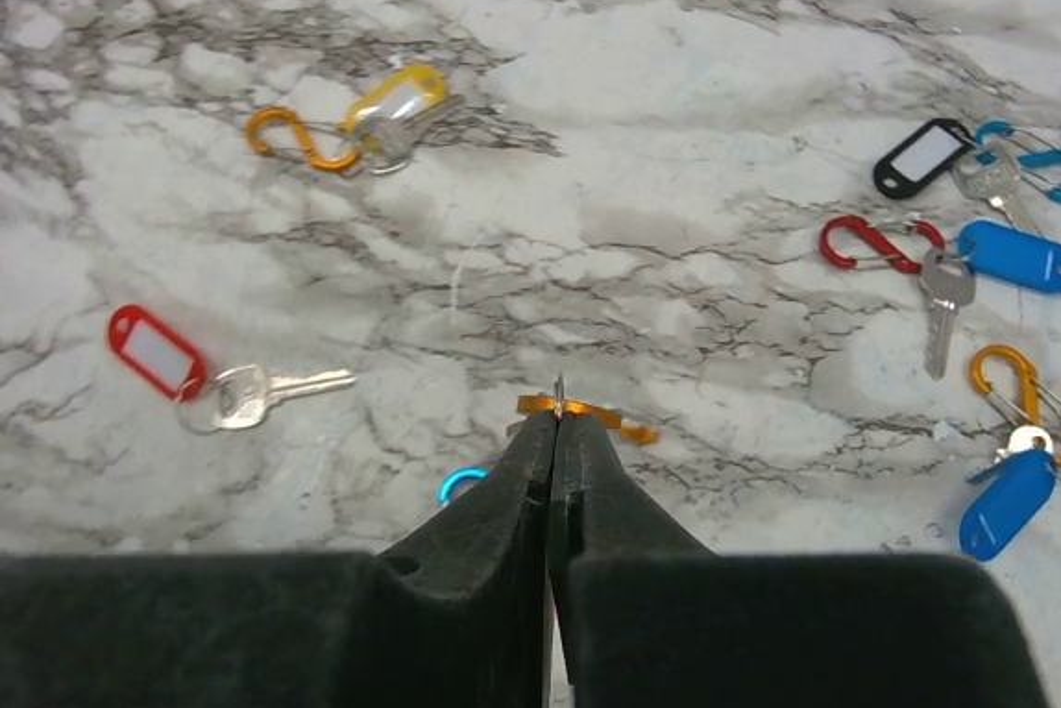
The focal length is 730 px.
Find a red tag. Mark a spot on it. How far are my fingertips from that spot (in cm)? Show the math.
Where the fingertips would meet: pixel (561, 425), depth ≈ 14.9 cm
Red tag: pixel (141, 341), depth ≈ 27.7 cm
Forward = object depth − fingertip depth = 27.7 − 14.9 = 12.8 cm
Right of the fingertips ≈ -16.7 cm
Down from the fingertips ≈ -1.6 cm
Total distance = √(forward² + right² + down²) = √(12.8² + (-16.7)² + (-1.6)²) = 21.1 cm
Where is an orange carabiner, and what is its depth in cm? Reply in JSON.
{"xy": [272, 115], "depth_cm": 31.5}
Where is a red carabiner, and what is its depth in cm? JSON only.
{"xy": [893, 257], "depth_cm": 28.9}
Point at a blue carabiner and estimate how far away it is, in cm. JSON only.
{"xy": [995, 128], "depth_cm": 31.2}
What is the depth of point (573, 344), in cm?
28.1
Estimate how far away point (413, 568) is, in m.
0.071
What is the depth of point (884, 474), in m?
0.263
